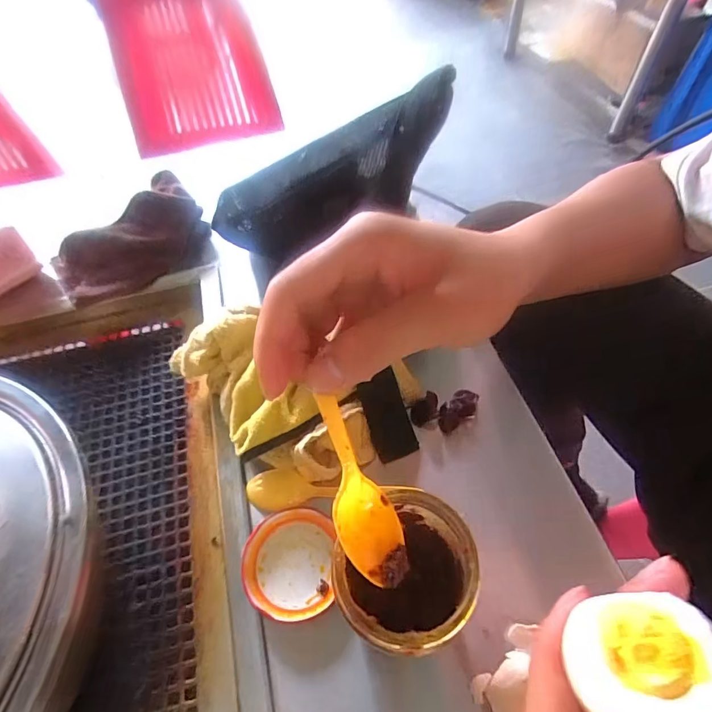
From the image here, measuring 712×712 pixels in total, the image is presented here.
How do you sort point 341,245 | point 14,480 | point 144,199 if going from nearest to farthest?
point 341,245 → point 14,480 → point 144,199

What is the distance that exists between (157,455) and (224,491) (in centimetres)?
8.8

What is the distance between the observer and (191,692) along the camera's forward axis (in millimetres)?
287

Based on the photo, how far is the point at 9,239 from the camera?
17.44 inches

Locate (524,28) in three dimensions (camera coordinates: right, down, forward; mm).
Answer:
(581, -1131, 1522)

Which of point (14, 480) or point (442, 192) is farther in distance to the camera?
point (442, 192)

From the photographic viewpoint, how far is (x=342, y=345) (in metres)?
0.192

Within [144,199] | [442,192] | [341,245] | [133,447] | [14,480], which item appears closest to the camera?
[341,245]

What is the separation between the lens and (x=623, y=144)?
1328 mm

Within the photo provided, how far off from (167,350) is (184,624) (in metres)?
0.245

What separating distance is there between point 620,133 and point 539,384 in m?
1.211

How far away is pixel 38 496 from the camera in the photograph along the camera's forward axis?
24.5 cm

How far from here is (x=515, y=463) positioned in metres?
0.503

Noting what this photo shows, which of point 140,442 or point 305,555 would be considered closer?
point 305,555

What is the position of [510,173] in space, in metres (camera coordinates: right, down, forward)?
(0.502, -0.593, 1.428)

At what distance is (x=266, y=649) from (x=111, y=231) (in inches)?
17.03

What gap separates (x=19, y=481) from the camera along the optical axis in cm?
25.1

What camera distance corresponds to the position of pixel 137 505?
1.173 feet

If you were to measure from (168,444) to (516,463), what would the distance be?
1.212 feet

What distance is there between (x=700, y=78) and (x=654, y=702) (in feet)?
4.617

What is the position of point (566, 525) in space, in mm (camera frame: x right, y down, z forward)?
(231, 187, 484)

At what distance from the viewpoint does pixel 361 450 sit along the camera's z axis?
34.5cm

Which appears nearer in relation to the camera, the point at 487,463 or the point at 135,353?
the point at 135,353
